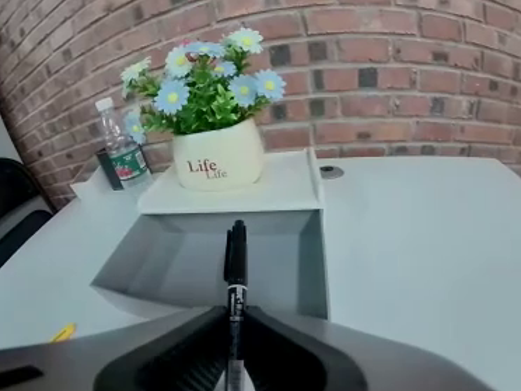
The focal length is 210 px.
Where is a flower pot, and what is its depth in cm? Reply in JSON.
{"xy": [224, 159], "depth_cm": 24.7}
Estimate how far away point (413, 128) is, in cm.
39.1
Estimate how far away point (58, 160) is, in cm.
64.9
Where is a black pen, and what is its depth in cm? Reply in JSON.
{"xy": [235, 245], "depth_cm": 14.3}
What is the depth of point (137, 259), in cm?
25.8
